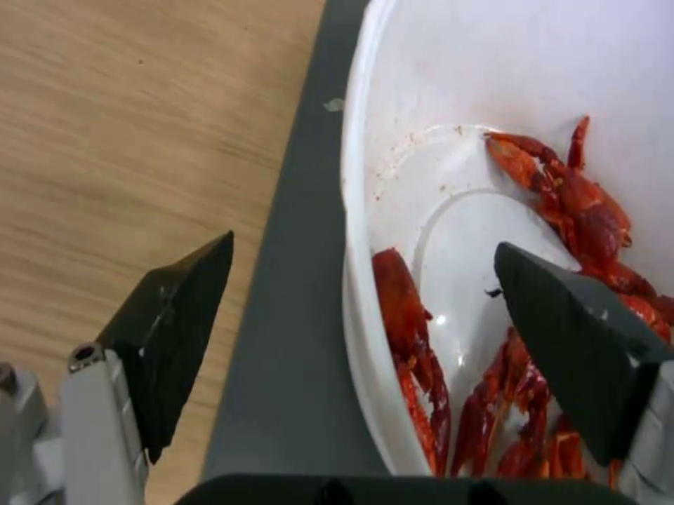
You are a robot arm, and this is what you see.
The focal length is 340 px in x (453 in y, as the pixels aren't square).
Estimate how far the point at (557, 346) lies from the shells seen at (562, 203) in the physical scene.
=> 14.6 cm
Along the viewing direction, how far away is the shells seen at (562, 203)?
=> 21.1 cm.
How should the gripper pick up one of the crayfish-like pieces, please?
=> Gently, around the thickest part of the body.
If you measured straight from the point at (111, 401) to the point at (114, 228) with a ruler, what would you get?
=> Looks like 14.0 cm.
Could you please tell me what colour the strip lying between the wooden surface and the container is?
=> Dark grey.
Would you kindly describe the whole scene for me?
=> A robot gripper with two dark fingers is positioned over a white, round-edged container holding several glossy red pieces that look like crayfish or their shells. The container rests on a dark grey surface, with light brown wood grain visible to the left.
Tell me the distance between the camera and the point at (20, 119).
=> Somewhere near 18.8 cm.
